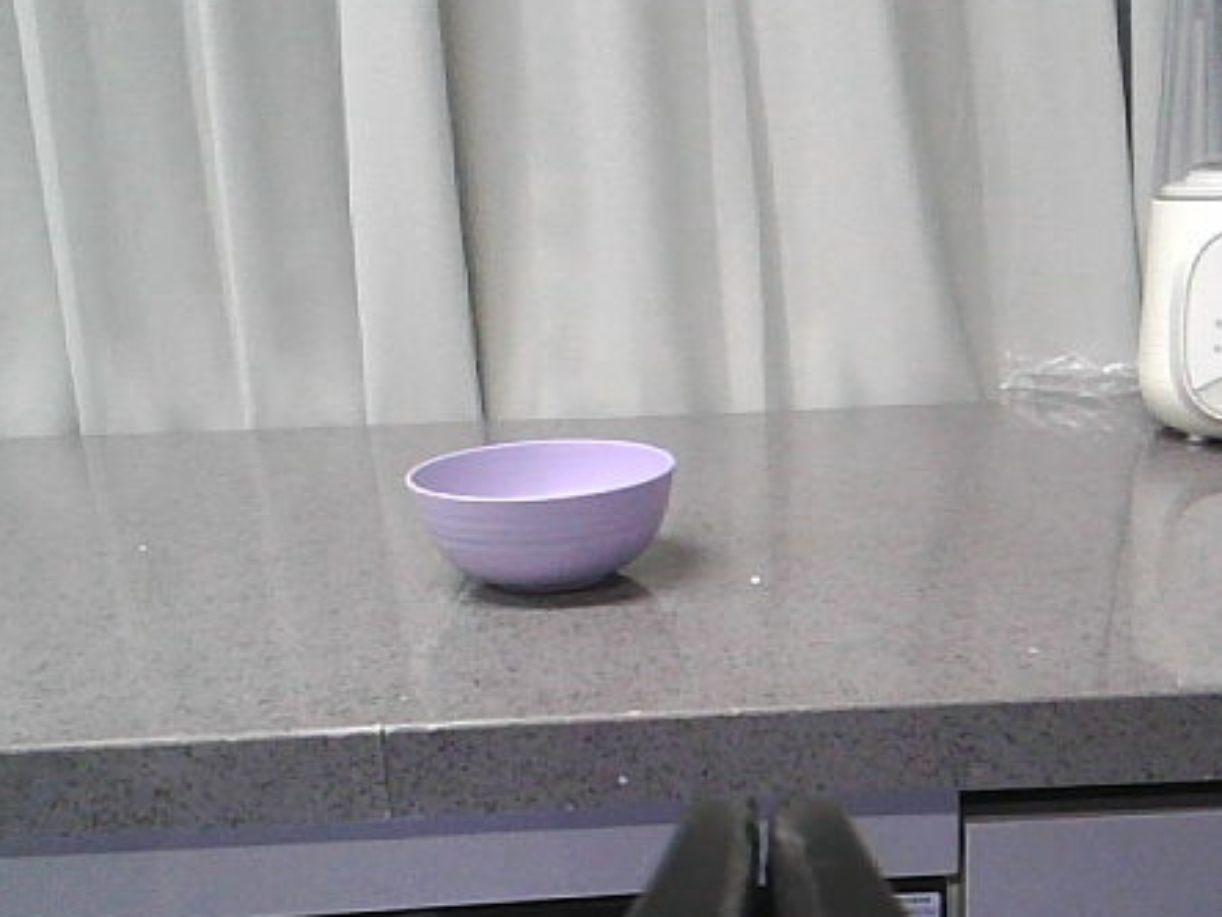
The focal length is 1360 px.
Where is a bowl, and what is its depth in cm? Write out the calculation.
Position in the image: (538, 519)
Opposite edges: (422, 514), (661, 514)
Size in the image = 661 - 422 = 239 px
True size ~ 11.2 cm
Distance from the camera = focal length * true size / size in the image = 1360 * 11.2 / 239 = 63.7 cm
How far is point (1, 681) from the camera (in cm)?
58.0
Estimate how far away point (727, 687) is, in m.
0.546
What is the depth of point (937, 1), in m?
1.080
